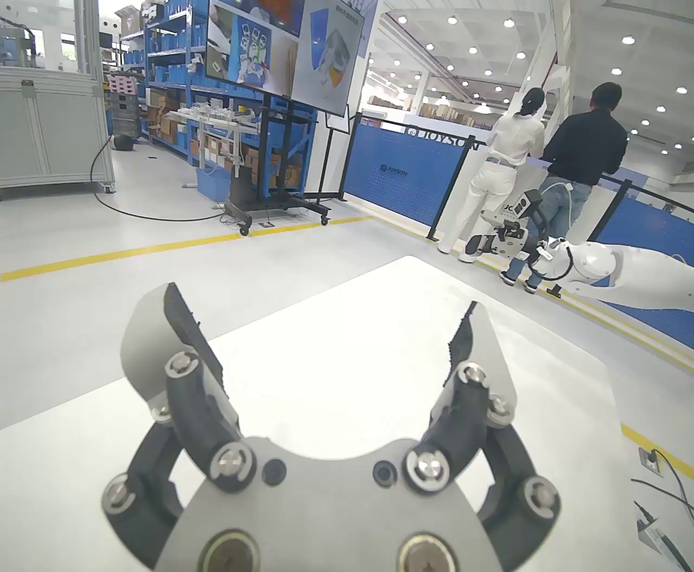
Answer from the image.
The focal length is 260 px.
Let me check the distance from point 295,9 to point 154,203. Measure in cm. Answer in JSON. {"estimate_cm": 190.9}
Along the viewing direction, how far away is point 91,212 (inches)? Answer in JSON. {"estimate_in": 76.3}
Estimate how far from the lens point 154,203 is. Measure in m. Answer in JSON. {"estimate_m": 2.305}
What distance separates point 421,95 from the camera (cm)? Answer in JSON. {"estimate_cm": 480.9}
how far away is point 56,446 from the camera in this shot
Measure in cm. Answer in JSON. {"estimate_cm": 21.0}
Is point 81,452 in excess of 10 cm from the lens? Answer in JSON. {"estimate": true}
